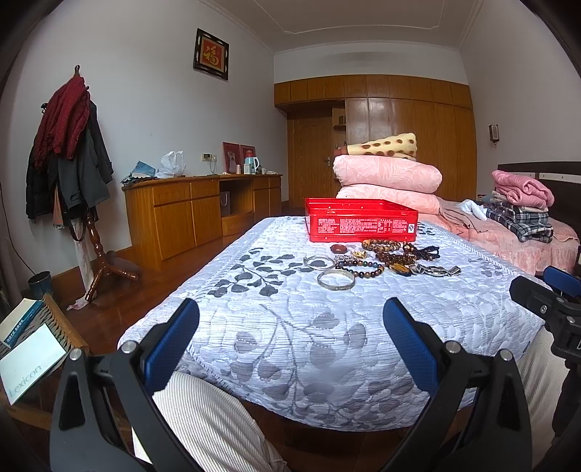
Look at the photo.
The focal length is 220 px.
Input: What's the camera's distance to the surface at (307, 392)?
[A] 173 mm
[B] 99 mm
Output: A
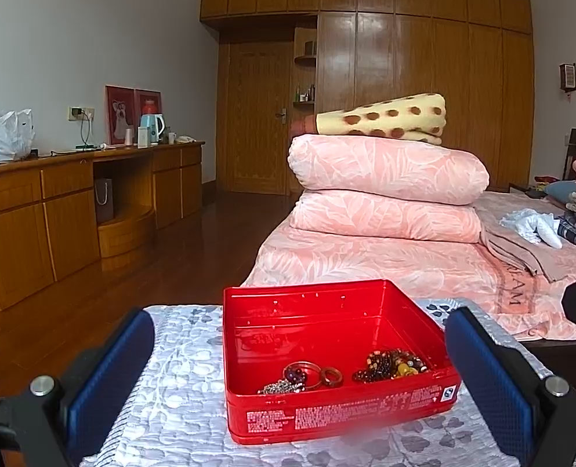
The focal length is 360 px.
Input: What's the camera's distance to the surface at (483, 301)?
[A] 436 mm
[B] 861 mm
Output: B
